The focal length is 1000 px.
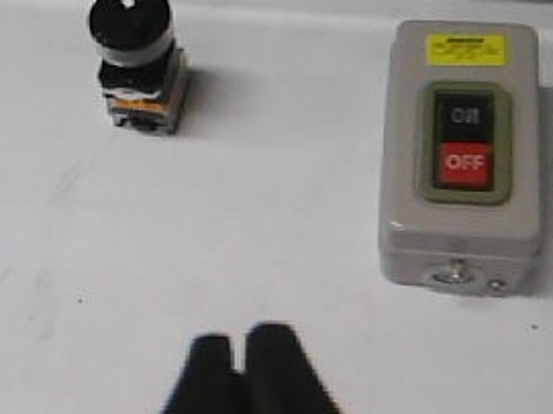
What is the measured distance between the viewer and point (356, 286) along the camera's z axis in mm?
414

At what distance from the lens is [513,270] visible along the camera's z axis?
387 millimetres

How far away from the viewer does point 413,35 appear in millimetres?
409

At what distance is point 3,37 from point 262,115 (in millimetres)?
136

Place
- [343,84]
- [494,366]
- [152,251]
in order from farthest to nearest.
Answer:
1. [343,84]
2. [152,251]
3. [494,366]

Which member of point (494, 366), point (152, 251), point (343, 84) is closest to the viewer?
point (494, 366)

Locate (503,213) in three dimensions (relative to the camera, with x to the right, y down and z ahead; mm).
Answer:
(82, 2, 370)

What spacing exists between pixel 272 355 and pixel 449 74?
30.9 centimetres

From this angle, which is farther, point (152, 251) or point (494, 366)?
point (152, 251)

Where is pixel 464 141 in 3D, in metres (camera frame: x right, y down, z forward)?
(0.071, -0.025, 0.382)

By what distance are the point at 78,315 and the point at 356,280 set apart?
11.4 centimetres

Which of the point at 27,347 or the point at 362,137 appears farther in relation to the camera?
the point at 362,137

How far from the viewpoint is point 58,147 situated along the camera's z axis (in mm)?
451

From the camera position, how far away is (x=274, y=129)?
0.451m

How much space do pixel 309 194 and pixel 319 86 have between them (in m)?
0.057

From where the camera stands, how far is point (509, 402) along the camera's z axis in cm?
38.8

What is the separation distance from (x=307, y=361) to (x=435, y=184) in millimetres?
279

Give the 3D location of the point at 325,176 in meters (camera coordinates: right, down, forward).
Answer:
(0.021, -0.013, 0.438)

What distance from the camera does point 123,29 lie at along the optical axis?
0.396 meters

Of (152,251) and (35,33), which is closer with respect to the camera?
(152,251)

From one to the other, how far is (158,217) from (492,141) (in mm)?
145

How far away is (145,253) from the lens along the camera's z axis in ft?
1.393

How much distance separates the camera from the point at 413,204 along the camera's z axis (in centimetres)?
37.4
